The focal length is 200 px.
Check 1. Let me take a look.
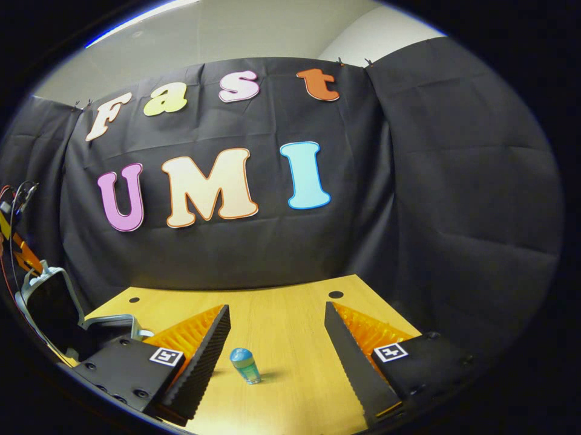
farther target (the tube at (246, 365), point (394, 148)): Point (394, 148).
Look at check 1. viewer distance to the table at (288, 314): 55.2 cm.
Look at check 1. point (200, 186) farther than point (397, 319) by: 26.2 cm.
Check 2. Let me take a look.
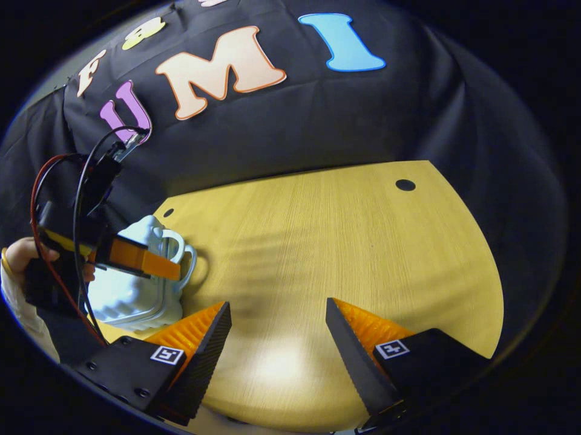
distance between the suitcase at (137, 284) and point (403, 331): 37.9 cm.
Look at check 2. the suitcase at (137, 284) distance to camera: 24.3 cm.
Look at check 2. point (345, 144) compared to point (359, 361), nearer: Point (359, 361).
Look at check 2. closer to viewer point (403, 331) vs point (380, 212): Point (403, 331).
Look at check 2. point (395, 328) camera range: 8.7 cm.
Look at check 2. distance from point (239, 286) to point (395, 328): 33.9 cm.
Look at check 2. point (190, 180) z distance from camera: 71.1 cm.
